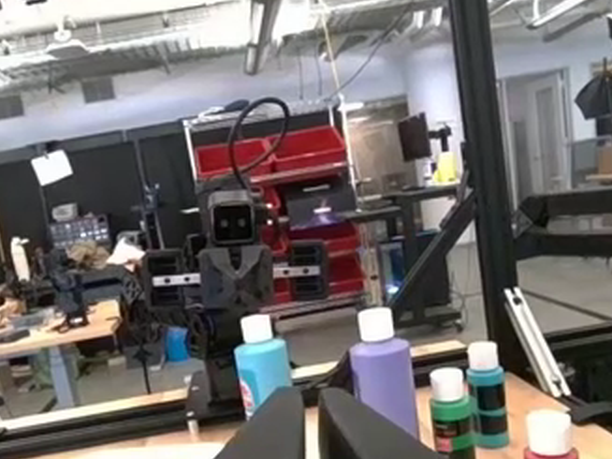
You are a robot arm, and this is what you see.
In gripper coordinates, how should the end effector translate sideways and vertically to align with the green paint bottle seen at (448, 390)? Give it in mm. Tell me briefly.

Shift 153 millimetres right and 182 millimetres down.

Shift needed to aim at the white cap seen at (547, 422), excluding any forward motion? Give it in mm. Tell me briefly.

182 millimetres right and 148 millimetres down.

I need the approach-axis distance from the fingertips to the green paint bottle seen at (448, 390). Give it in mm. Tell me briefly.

Close to 369 millimetres.

